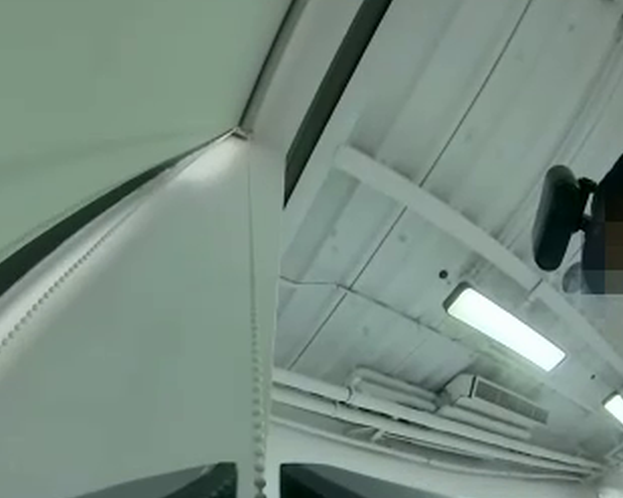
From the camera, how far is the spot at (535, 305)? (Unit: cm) 164.4 centimeters.
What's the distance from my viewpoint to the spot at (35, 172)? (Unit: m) 0.163 meters.
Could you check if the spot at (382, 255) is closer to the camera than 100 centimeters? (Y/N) N.
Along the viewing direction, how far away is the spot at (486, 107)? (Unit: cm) I'd say 138.8 centimeters.
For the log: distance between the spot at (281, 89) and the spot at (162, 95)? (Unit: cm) Around 80.1 centimeters.
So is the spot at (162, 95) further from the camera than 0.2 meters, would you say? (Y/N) Y.
